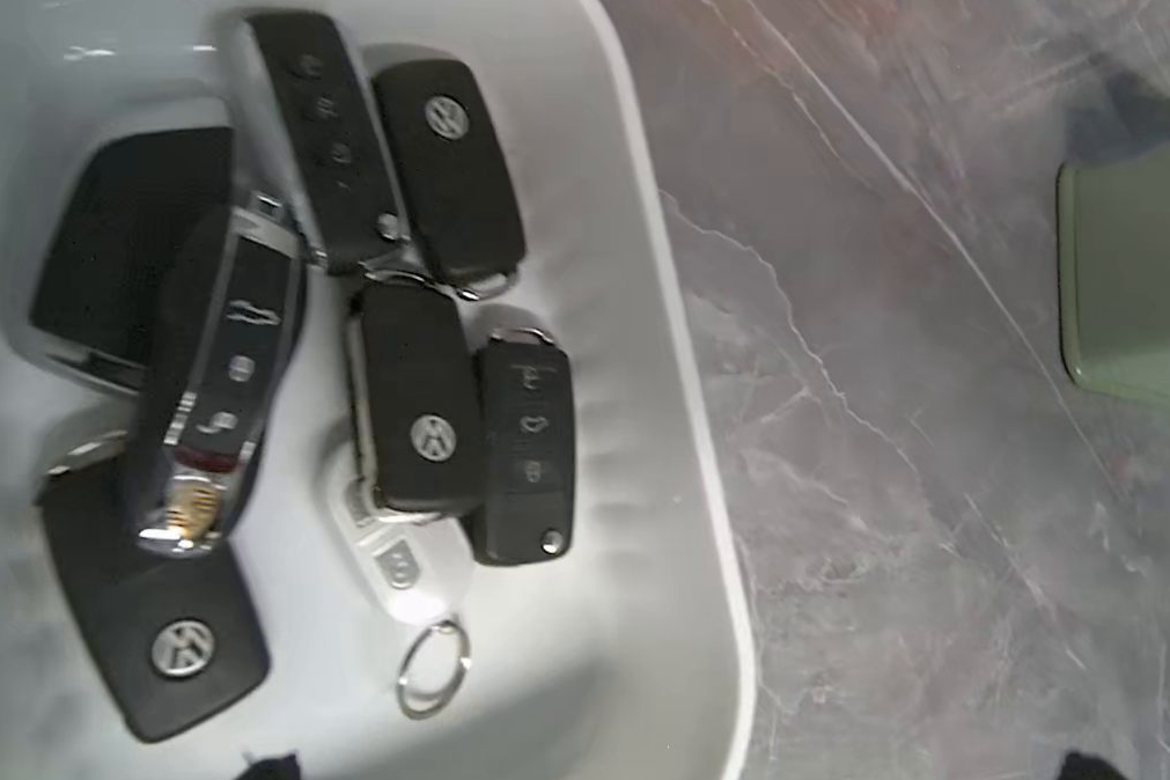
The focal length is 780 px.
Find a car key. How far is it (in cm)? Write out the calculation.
Pixel: (441, 133)
Opposite edges: (402, 191), (505, 162)
Apparent span = √((505 − 402)² + (191 − 162)²) = 107 px
True span ≈ 3.3 cm
Depth = focal length × true span ÷ apparent span = 780 × 3.3 ÷ 107 = 24.1 cm
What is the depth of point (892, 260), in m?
0.371
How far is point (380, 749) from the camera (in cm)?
22.2
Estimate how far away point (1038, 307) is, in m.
0.437
